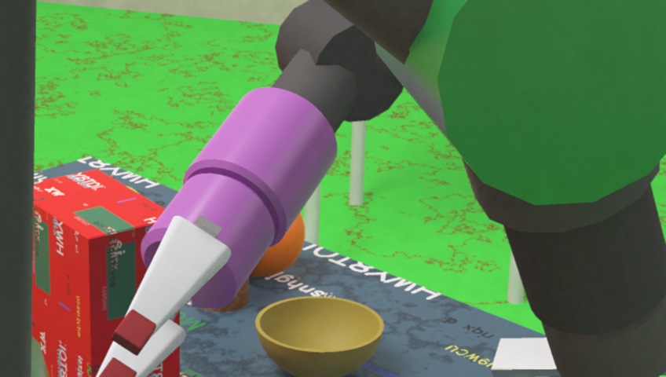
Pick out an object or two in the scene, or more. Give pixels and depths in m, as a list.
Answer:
- bowl [319, 333]: 1.177 m

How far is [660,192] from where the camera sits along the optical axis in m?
3.40

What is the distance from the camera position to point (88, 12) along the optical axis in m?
4.64

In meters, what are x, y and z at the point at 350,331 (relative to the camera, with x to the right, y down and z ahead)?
(0.013, 0.105, 1.172)

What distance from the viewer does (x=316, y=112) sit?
0.89m

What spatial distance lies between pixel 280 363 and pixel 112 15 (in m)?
3.61

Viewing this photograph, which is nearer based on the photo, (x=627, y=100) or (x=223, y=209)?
(x=627, y=100)

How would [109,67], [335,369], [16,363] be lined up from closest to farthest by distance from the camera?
[16,363] → [335,369] → [109,67]

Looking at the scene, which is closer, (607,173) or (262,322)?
(607,173)

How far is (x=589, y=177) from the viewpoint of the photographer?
58.8cm

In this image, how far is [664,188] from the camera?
3424 mm

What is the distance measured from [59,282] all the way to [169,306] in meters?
0.21

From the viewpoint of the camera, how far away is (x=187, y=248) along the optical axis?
784 millimetres

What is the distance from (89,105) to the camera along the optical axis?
382.1 centimetres

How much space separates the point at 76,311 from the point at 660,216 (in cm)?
245.9

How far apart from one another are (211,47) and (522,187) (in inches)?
149.36

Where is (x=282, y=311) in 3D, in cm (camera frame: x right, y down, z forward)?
(-3.7, 9.1, 117.0)

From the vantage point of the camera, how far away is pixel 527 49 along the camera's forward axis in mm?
564
